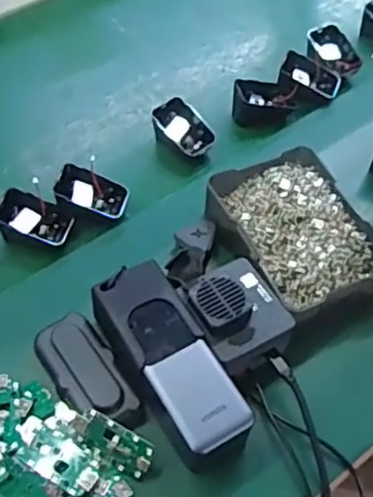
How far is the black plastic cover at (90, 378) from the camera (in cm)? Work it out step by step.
Opposite edges: (66, 314), (133, 429)
True size ≈ 10.7 cm
Size in the image = √((133 − 66)² + (429 − 314)²) = 133 px
Focal length ≈ 630 px
Distance = focal length × true size ÷ size in the image = 630 × 10.7 ÷ 133 = 50.7 cm
